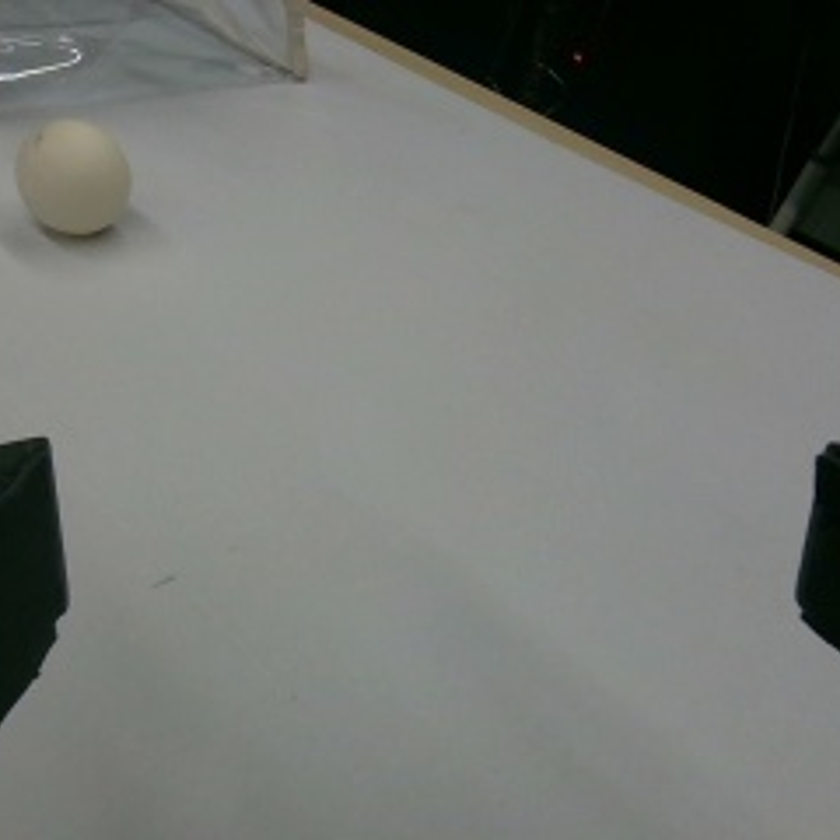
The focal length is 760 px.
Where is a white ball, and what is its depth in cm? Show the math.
Pixel: (71, 159)
Edges: (19, 176), (131, 176)
Span in pixels = 131 - 19 = 112 px
Physical span: about 3.7 cm
Distance = focal length * physical span / span in pixels = 760 * 3.7 / 112 = 25.1 cm
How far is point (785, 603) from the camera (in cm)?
21.6
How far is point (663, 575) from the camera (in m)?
0.214
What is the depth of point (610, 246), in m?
0.367
